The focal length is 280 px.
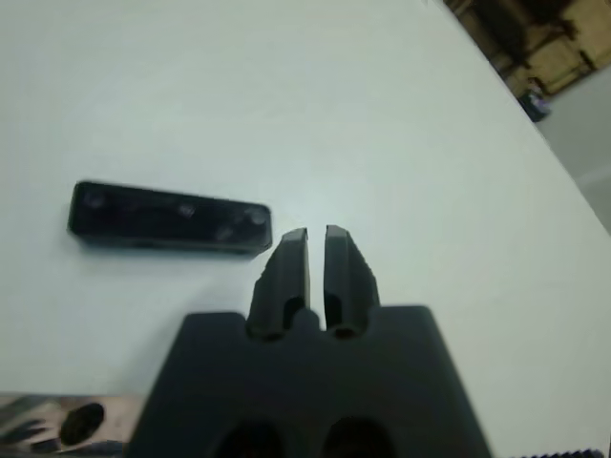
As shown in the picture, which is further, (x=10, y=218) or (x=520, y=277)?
(x=520, y=277)

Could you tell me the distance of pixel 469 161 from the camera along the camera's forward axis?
0.34 metres

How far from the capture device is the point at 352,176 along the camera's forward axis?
0.755ft

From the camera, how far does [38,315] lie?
114 mm

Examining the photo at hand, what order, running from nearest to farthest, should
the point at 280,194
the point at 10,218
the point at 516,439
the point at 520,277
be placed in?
the point at 10,218
the point at 280,194
the point at 516,439
the point at 520,277

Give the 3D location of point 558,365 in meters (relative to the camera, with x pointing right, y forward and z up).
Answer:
(0.266, 0.303, -0.132)

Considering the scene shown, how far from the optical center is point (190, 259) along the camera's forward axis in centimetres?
15.1

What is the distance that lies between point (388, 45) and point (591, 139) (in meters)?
2.33

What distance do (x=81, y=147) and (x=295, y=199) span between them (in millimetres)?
119

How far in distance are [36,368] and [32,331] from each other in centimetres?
1.5

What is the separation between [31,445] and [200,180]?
5.33 inches

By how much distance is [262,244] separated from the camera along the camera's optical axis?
0.513ft

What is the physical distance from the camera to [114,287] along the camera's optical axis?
5.13 inches

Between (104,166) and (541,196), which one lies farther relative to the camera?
(541,196)

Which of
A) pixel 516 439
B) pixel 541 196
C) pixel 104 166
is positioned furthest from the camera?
pixel 541 196

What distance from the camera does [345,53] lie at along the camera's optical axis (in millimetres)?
277

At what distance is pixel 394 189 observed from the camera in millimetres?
252

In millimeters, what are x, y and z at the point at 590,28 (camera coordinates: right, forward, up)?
(1606, 1544, 1266)

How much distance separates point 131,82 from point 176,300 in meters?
0.13

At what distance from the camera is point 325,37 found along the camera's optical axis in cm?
26.9

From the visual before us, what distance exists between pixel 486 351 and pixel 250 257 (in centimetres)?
22.2

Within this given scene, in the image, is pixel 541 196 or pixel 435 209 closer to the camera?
pixel 435 209

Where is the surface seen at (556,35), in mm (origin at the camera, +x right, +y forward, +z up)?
(1471, 1658, 1278)
